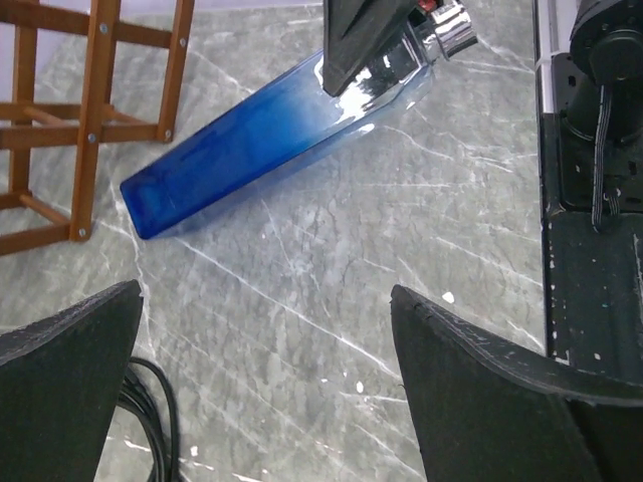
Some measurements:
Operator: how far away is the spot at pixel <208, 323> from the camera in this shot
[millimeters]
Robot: About 392 millimeters
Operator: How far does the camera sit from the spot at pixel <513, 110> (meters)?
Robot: About 0.469 meters
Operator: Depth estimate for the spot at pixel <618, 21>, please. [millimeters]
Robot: About 329 millimeters
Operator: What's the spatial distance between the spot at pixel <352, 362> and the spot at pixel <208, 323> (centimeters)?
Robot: About 13.5 centimeters
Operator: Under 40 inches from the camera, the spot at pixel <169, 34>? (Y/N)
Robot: Y
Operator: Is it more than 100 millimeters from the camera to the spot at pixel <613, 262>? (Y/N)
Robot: Y
